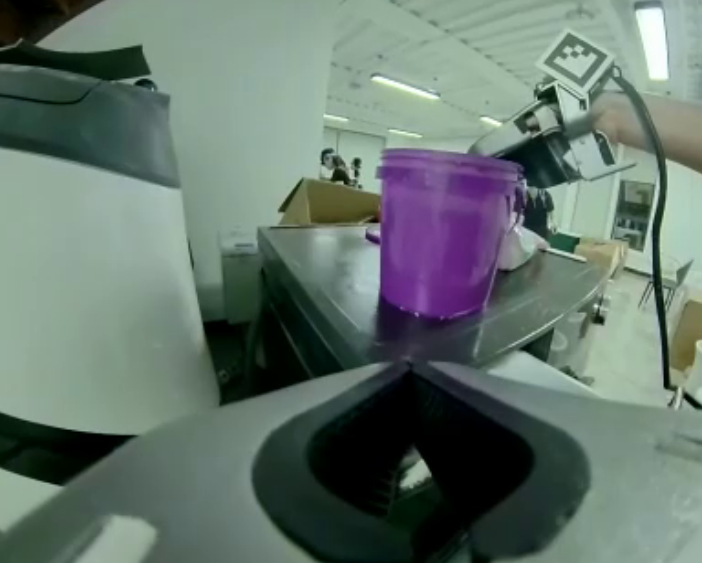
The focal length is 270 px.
The point at (602,297) sits 0.39 metres from the camera.
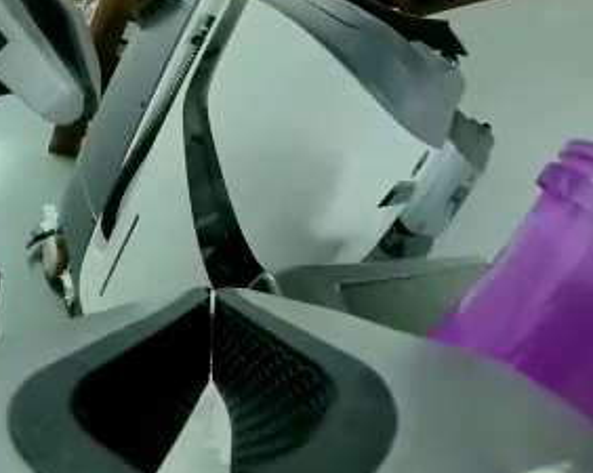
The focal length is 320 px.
The point at (324,150) sits 0.40 metres from the camera.
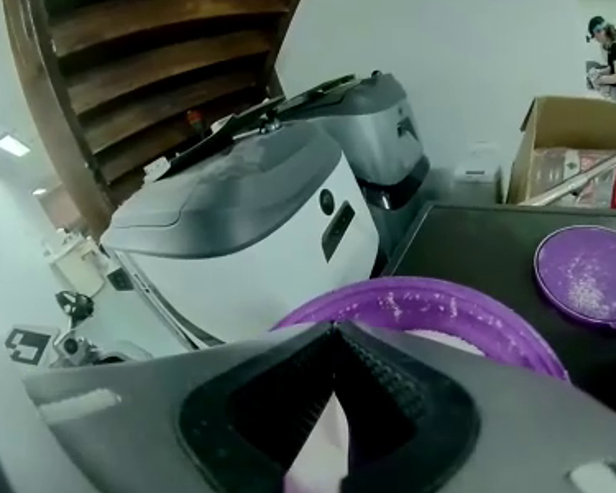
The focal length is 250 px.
The point at (135,69) sits 0.83 metres from the camera.
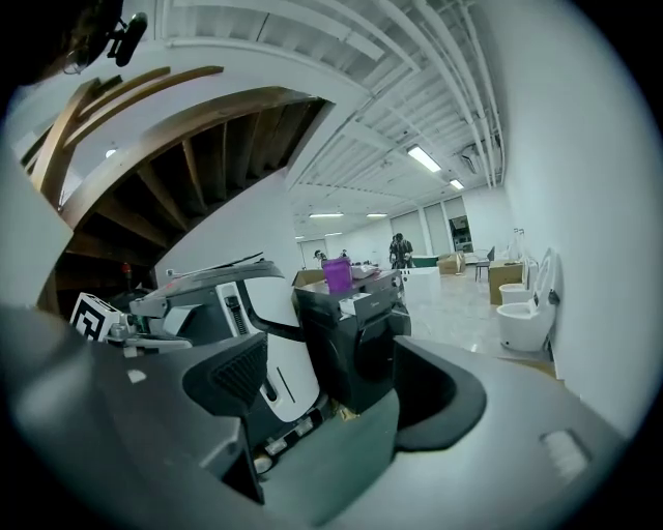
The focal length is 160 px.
The point at (445,261) sits 4.19 metres from the camera.
